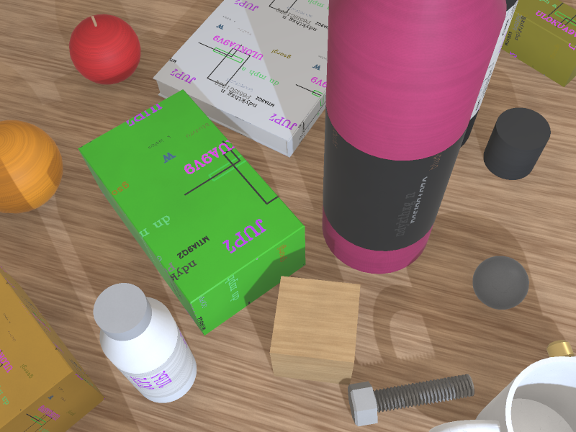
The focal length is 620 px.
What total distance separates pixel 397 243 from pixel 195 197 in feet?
0.492

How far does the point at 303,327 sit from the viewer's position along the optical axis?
413 mm

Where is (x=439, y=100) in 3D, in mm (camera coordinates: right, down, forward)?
(76, -58, 314)

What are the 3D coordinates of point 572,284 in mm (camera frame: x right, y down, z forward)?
(220, 53, 482)

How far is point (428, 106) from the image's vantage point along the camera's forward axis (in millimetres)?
316

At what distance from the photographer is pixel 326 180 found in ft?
1.424

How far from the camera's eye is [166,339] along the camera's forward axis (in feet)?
1.228

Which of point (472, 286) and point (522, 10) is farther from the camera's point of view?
point (522, 10)

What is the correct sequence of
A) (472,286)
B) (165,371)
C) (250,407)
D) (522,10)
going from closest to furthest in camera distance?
(165,371) → (250,407) → (472,286) → (522,10)

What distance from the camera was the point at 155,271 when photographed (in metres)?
0.499

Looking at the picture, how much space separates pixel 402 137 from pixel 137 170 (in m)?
0.220

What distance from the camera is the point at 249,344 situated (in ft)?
1.529

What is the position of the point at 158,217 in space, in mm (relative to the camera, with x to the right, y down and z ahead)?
(-93, 1, 449)

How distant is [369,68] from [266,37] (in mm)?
310

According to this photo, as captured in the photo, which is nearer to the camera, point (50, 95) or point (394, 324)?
point (394, 324)

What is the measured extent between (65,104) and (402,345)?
1.242 feet

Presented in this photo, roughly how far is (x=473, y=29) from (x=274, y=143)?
0.923ft

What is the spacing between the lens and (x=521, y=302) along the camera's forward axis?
47.5 centimetres

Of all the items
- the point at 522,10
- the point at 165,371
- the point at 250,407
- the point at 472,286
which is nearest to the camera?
the point at 165,371

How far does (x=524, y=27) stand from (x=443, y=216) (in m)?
0.201

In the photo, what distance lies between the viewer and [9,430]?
380 mm

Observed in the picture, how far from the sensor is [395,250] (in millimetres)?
458

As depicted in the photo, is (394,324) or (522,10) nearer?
(394,324)
